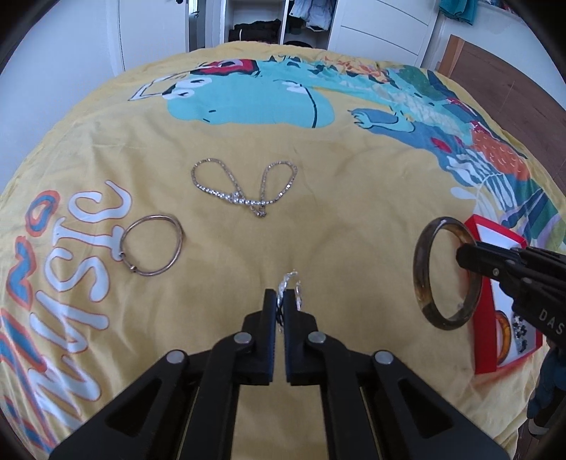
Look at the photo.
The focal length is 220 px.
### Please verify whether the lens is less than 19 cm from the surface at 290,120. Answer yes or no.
No.

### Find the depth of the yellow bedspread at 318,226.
Looks like 20.6 cm.

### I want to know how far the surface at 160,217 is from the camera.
Around 19.4 cm.

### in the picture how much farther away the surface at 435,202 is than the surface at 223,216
About 4.8 cm further away.

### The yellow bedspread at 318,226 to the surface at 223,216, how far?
I'd say 9.1 cm.

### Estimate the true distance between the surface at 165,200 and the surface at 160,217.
About 2.1 cm apart.

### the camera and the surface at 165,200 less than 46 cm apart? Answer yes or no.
Yes.

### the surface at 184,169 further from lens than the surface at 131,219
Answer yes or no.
Yes.

